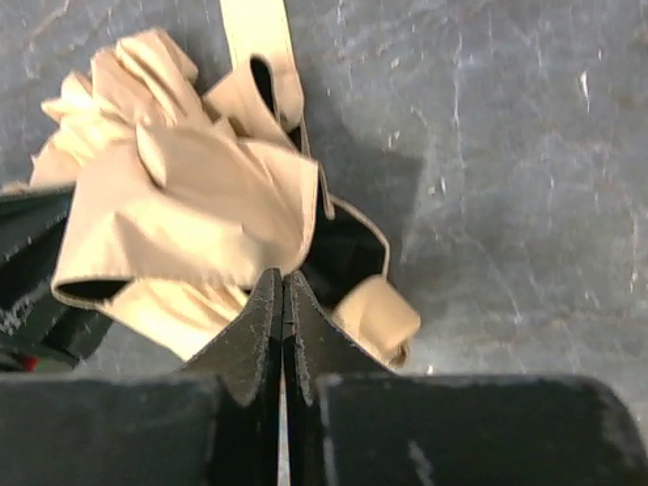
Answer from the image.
Order the point at (271, 277) and the point at (292, 363) by distance to the camera: which is closest? -> point at (292, 363)
What is the depth value of the point at (234, 313)? Measure in inches. Digits only. -> 7.1
how far away is the point at (234, 313) from the point at (292, 363)
Measure in inches. Digits only. -> 3.8
What depth does the camera see the point at (632, 316) at? Measure in inches. Digits only. -> 7.1
